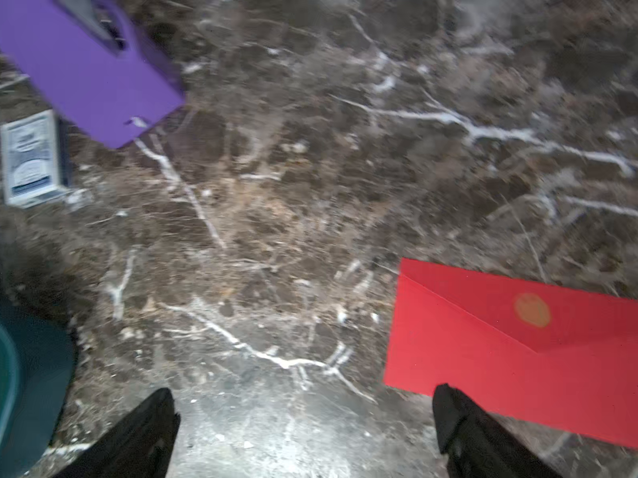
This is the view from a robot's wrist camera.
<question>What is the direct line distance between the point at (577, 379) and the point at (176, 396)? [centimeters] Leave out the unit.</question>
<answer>36.4</answer>
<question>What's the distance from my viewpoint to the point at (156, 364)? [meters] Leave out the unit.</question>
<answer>0.262</answer>
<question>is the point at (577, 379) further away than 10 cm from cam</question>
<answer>Yes</answer>
